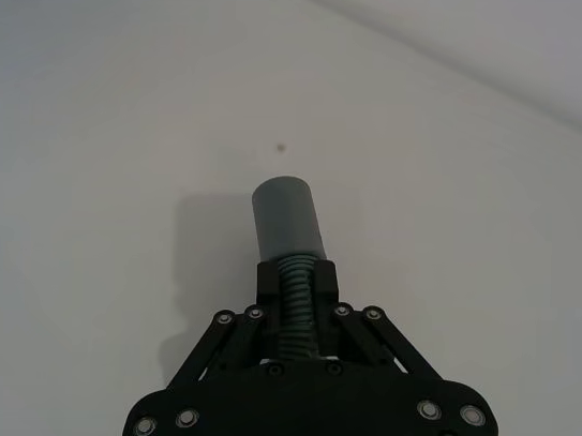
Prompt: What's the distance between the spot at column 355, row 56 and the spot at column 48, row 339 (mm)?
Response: About 274 mm.

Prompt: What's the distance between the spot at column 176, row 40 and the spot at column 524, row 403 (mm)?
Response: About 302 mm.

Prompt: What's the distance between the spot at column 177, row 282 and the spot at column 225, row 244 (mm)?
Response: About 32 mm.

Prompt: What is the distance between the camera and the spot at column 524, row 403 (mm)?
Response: About 201 mm.

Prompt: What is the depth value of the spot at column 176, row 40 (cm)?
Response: About 29.4 cm.

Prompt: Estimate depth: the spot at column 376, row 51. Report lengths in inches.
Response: About 13.0 in.

